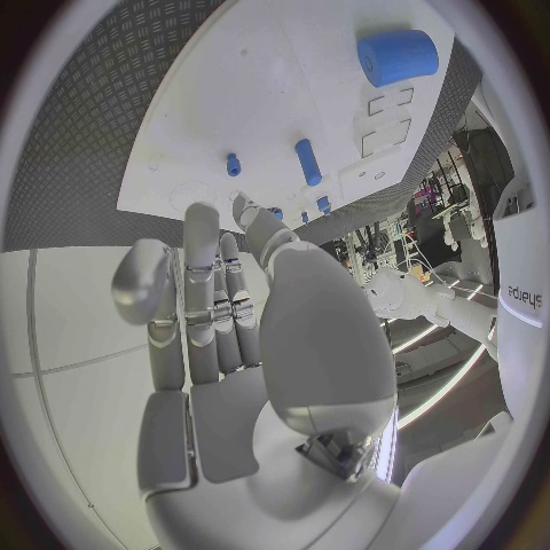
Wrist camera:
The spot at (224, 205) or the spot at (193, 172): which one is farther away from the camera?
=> The spot at (224, 205).
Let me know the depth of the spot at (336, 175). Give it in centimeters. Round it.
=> 22 centimeters.
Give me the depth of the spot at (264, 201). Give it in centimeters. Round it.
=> 26 centimeters.
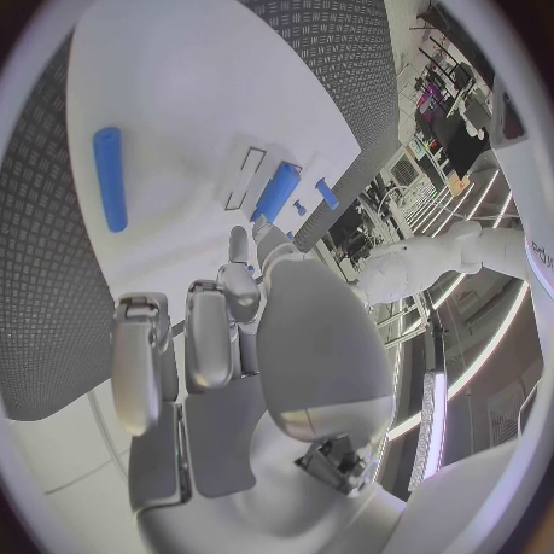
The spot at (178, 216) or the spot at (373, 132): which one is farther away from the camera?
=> The spot at (373, 132).
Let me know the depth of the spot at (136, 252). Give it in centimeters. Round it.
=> 11 centimeters.
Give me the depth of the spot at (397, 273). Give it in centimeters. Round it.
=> 31 centimeters.
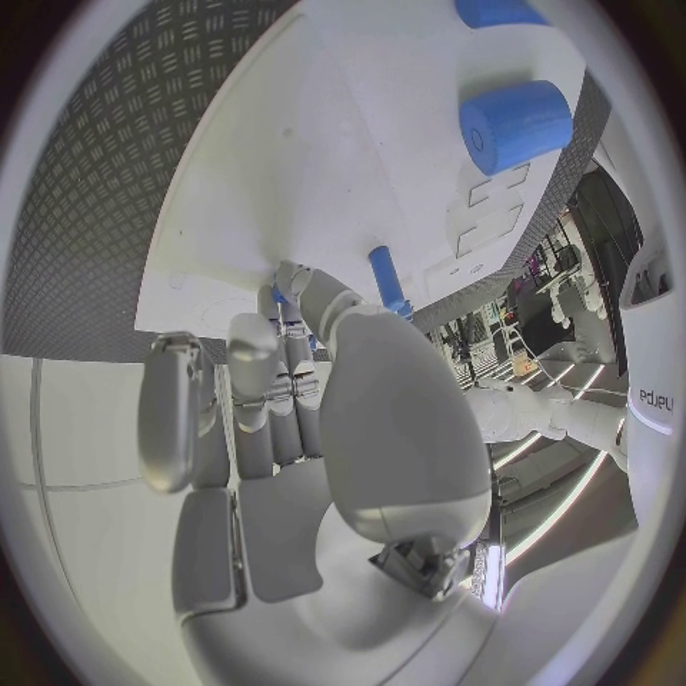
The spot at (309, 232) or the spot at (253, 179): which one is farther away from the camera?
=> The spot at (309, 232).
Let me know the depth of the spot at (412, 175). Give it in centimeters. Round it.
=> 9 centimeters.
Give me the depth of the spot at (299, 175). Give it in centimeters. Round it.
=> 8 centimeters.
